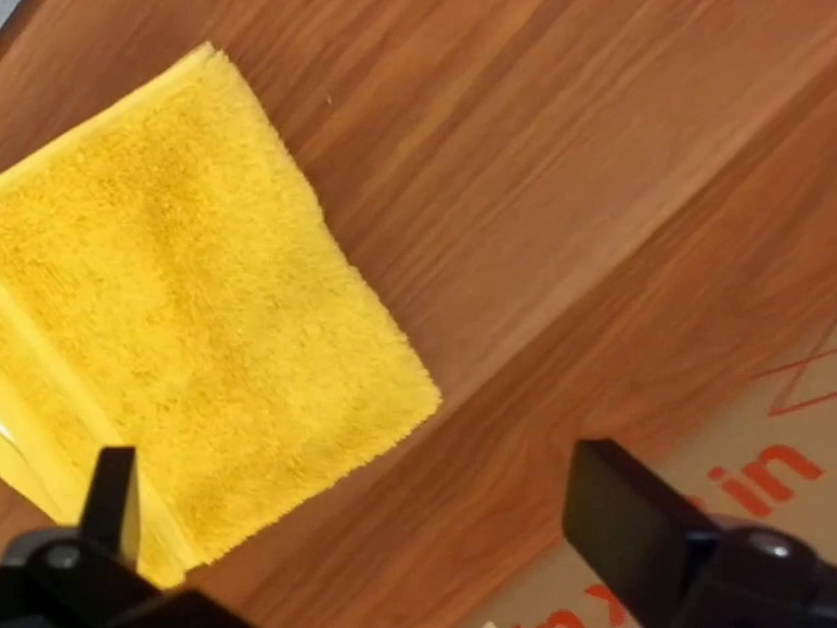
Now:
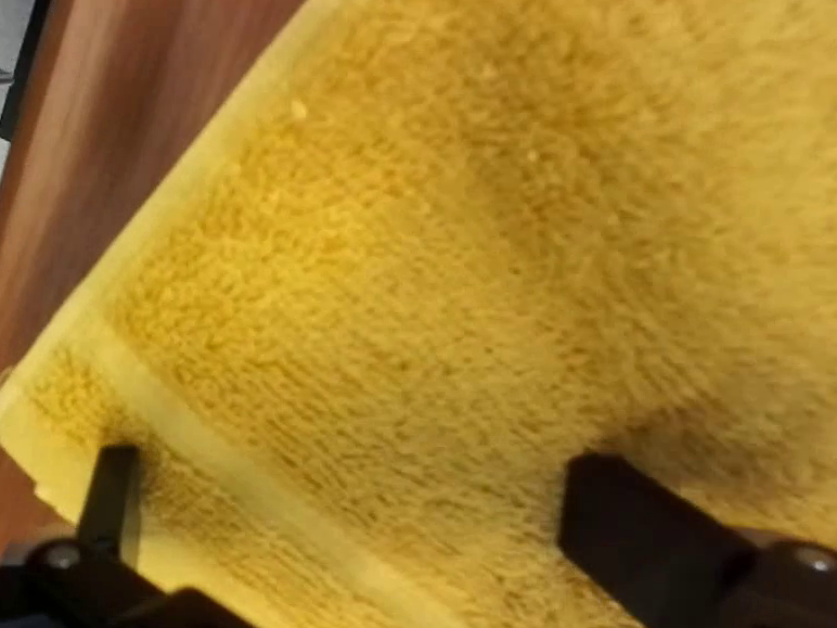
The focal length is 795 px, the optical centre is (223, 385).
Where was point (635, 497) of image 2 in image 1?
on the gripper
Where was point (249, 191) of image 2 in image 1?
[91, 162]
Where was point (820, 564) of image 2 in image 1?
on the gripper
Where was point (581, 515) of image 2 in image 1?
on the gripper
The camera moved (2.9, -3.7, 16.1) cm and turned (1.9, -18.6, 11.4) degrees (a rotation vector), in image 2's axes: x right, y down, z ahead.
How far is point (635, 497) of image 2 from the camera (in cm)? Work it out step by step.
Same point in image 1: it moves with the camera, so can't triangulate
Depth by eye ≈ 13.7 cm
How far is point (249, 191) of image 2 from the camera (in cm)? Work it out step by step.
Same point in image 1: (91, 162)
Lens distortion: small
Without the rotation = (91, 162) rotated by (-1.9, 18.6, -11.4) degrees = (311, 196)
Parallax in x = 311 − 249 = 62 px
Pixels from centre = 311 − 223 = 88 px
Depth = (focal length × move right − pixels from centre × move ahead) ÷ parallax = (795 × 2.9 − 88 × 16.1) ÷ 62 = (2305.5 − 1416.8) ÷ 62 = 888.7 ÷ 62 = 14.3 cm
